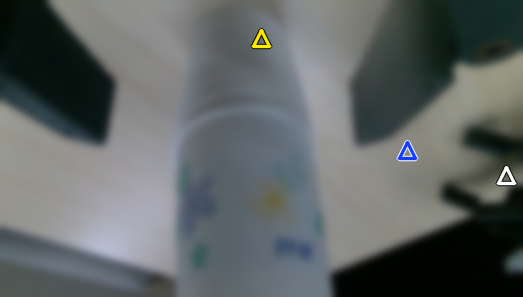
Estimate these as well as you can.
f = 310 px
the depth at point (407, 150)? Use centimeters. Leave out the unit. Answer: 33.6
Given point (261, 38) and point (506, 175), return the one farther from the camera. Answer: point (506, 175)
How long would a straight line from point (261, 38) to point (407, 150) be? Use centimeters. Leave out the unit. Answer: 23.1
